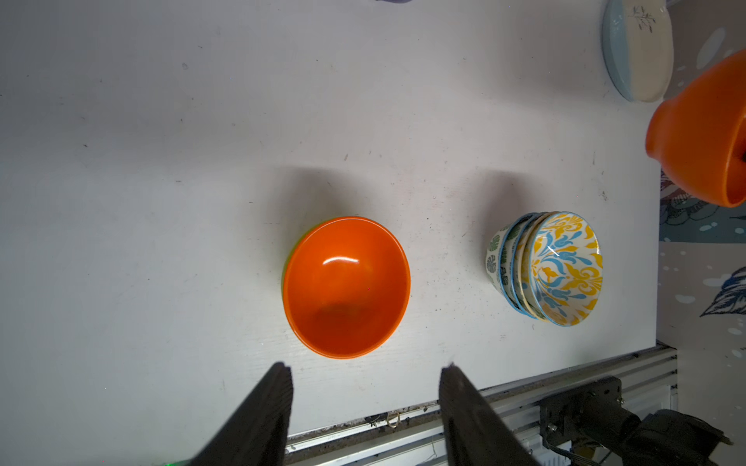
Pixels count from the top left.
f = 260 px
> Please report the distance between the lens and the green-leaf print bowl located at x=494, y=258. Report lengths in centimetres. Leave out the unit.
32.2
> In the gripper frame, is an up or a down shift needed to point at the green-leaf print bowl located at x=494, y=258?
down
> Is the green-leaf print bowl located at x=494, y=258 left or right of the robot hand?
right
